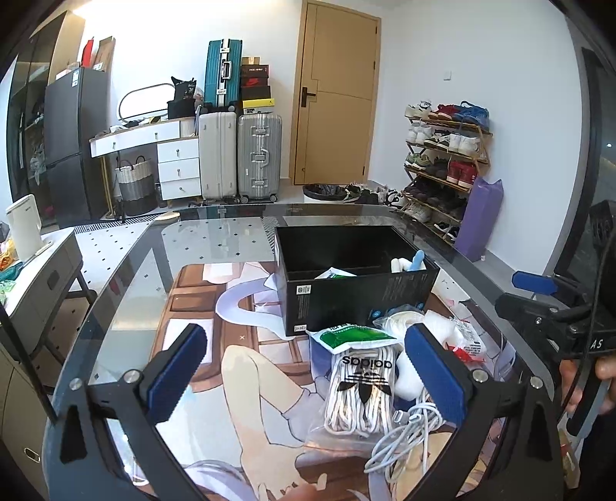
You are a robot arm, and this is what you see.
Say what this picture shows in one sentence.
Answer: A gripper with blue pads reaches over a glass table holding an open black box, packets and bundled white cables, in a room with suitcases, a door and a shoe rack.
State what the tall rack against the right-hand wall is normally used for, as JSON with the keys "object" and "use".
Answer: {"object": "shoe rack", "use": "storing shoes"}
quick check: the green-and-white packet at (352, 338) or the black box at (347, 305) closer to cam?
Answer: the green-and-white packet
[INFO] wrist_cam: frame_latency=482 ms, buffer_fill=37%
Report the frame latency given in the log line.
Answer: The frame latency is 482 ms.
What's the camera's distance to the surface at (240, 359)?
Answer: 211mm
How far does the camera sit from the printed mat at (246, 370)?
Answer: 200mm
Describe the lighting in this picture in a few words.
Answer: Bright, even indoor lighting
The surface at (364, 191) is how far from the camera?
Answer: 2011mm
